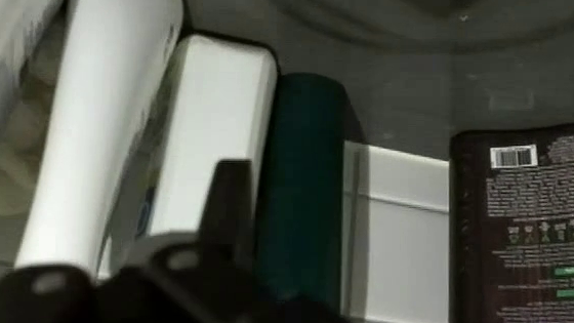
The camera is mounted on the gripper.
How much greater is the camera distance to the white container at (x=210, y=138) than to point (x=46, y=316)? Use cm. Just the number. 24.0
How much greater is the camera distance to the dark green bottle at (x=302, y=195) than to point (x=114, y=310)? Use cm. Just the number. 24.5
From where the camera stands, is point (x=55, y=47) or point (x=133, y=134) closer? point (x=133, y=134)
distance the dark green bottle at (x=302, y=195) and the dark brown bottle at (x=533, y=226)
Use cm. Just the number. 12.8
How far is the dark brown bottle at (x=533, y=226) from me, looking through this camera? Use cm. Just the number. 39.3
Point (x=398, y=34) and point (x=450, y=232): which of them is farther from the lens? point (x=450, y=232)
Estimate depth: point (x=373, y=12). Use cm. Just the number. 33.1
